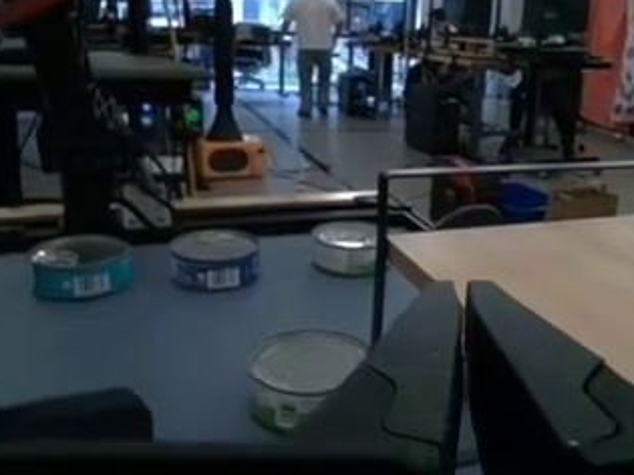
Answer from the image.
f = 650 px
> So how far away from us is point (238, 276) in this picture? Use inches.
I'd say 24.8 in.
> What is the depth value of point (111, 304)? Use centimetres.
Depth: 59.6 cm.
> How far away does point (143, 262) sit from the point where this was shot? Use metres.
Approximately 0.696 m.
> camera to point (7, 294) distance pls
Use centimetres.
Approximately 61.8 cm.
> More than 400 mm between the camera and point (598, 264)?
No
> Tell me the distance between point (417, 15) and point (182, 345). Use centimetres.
About 466.0 cm.
